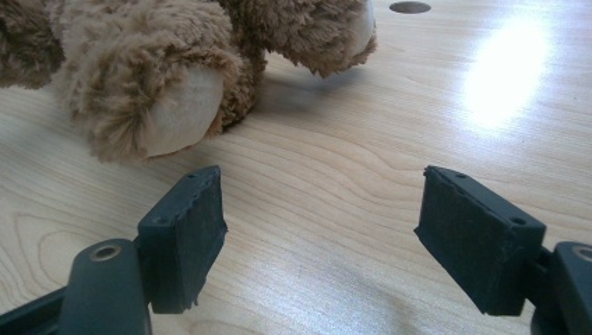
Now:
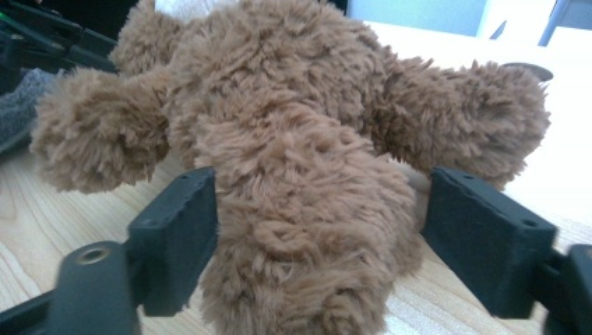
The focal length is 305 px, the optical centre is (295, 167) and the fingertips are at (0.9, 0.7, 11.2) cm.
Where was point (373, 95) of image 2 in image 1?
out of view
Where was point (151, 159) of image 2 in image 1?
[43, 58]
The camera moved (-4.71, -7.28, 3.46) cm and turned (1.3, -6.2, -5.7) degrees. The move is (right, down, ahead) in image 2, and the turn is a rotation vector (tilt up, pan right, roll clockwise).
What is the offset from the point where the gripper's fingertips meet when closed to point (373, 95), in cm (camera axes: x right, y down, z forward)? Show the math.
In image 1: out of view, so can't triangulate
Depth: about 17.0 cm
Right of the camera = (x - centre x) * depth / focal length = (373 - 295) * 17.0 / 305 = 4.3 cm
Down from the camera = (y - centre y) * depth / focal length = (95 - 167) * 17.0 / 305 = -4.0 cm
Offset = (right, down, depth) - fingertips = (4.3, -4.0, 17.0) - (0.9, 0.7, 11.2) = (3.4, -4.7, 5.8) cm
Would closing now pinch that exact spot? no
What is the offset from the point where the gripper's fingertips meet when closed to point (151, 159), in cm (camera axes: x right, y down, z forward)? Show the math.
In image 1: (43, 58)
Lens distortion: small
Without the rotation = (43, 58) rotated by (-1.3, 6.2, 5.7) degrees = (106, 53)
Parallax in y = 53 - 159 = -106 px
Pixels from centre = 53 - 167 = -114 px
Depth = (focal length * move down - pixels from centre * move ahead) / parallax = (305 * (-7.28) - (-114) * 3.46) / (-106) = (-2220.4 - (-394.44)) / (-106) = -1825.96 / (-106) = 17.2 cm
Right of the camera = (x - centre x) * depth / focal length = (151 - 295) * 17.2 / 305 = -8.1 cm
Down from the camera = (y - centre y) * depth / focal length = (159 - 167) * 17.2 / 305 = -0.5 cm
Offset = (right, down, depth) - fingertips = (-8.1, -0.5, 17.2) - (0.9, 0.7, 11.2) = (-9.0, -1.2, 6.0) cm
Would closing now pinch that exact spot? no
